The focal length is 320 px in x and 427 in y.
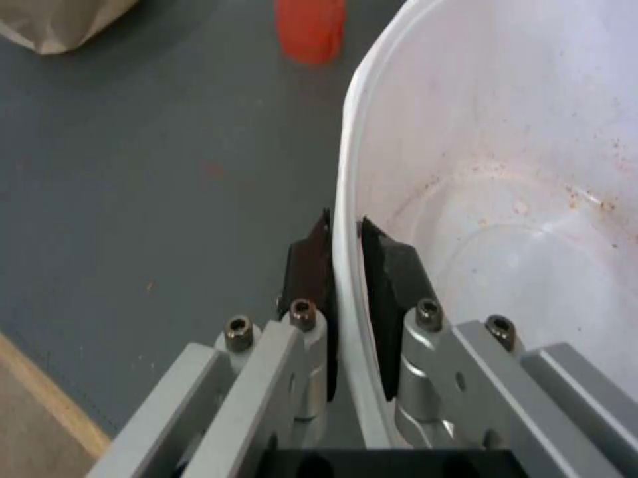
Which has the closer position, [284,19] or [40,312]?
[40,312]

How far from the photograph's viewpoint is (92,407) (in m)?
0.157

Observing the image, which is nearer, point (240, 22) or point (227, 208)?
point (227, 208)

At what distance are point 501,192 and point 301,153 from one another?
0.131 meters

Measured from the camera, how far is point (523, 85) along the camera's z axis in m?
0.176

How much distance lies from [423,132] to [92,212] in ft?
0.689

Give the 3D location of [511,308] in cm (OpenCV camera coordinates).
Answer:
(10.5, 2.9, 17.8)

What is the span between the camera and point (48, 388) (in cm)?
16.1

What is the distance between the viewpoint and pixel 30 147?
23.4 cm

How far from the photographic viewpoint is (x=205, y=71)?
272 mm

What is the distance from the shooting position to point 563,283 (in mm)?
181

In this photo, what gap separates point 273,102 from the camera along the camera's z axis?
25.3 centimetres

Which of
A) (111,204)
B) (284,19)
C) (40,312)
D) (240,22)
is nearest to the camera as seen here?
(40,312)

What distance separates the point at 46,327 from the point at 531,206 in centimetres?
28.2

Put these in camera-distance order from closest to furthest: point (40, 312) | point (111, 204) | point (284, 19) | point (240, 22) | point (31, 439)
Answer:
point (31, 439)
point (40, 312)
point (111, 204)
point (284, 19)
point (240, 22)

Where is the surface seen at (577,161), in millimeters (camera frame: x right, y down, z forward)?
(147, -34, 183)

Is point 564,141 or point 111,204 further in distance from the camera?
point 111,204

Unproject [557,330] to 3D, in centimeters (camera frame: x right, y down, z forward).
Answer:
(12.8, 3.7, 17.3)

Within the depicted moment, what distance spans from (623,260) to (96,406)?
0.283 metres

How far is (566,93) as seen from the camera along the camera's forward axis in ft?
0.563

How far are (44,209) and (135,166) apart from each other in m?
0.058

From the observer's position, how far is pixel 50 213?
8.18 inches

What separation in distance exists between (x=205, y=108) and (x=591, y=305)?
0.890ft
